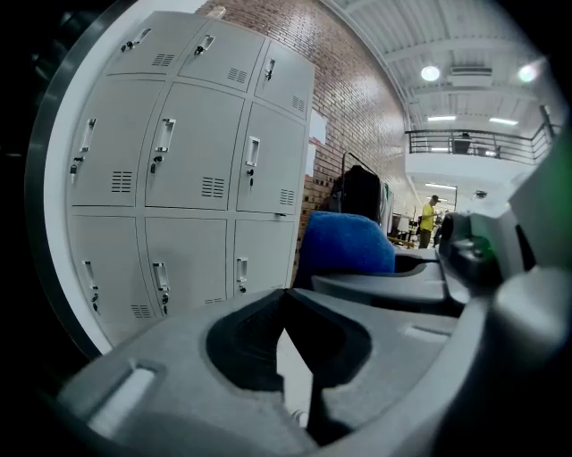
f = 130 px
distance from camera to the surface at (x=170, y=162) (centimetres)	30.6
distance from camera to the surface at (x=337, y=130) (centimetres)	125.4
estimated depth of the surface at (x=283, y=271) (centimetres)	63.1
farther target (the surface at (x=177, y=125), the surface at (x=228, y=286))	surface at (x=228, y=286)
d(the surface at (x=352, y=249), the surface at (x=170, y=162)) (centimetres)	49.5
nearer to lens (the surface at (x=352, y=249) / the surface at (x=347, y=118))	surface at (x=352, y=249)
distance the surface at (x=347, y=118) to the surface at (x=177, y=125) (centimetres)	182.4
